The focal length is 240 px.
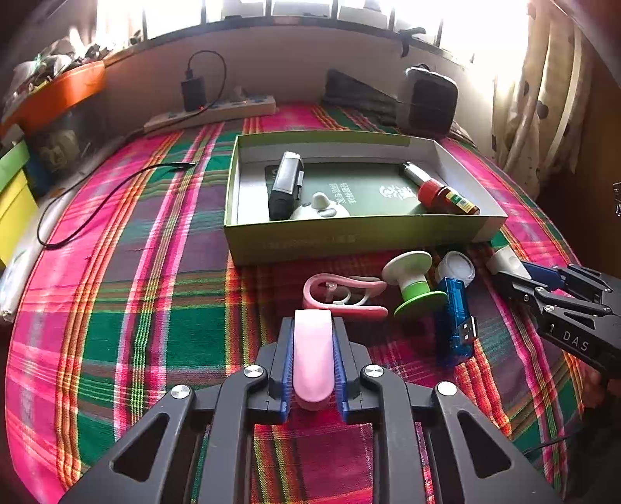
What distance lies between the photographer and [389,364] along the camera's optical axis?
118 mm

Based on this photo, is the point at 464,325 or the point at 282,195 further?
the point at 282,195

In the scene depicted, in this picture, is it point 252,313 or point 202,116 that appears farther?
point 202,116

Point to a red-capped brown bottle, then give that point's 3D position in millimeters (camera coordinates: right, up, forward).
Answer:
(443, 195), at (116, 59, 180)

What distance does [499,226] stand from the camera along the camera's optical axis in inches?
6.81

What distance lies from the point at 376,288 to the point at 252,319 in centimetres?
7.3

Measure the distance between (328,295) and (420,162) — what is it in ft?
0.80

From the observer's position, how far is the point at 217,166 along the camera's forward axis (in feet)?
0.78

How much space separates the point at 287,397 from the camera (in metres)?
0.07

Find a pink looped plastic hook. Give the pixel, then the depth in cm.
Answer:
[346, 291], 13.2 cm

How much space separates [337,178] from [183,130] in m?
0.32

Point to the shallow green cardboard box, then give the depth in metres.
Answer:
[349, 238], 0.151 metres

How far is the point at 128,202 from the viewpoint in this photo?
0.20 metres

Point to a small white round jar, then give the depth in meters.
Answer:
(456,267), 0.143 meters

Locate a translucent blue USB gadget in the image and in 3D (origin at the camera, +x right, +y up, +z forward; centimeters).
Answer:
(452, 322), at (8.0, -3.3, 11.4)

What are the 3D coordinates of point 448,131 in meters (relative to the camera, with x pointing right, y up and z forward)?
(0.261, 0.249, 0.346)

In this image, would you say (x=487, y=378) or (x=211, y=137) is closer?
(x=487, y=378)

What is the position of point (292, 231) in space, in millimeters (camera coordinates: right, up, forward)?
(-10, 18, 137)

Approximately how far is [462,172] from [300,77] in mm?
406

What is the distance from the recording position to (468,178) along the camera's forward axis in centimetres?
20.7

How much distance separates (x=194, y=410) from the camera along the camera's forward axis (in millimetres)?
61

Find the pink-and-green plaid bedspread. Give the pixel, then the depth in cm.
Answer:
(155, 271), 14.7 cm

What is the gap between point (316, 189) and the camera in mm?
210
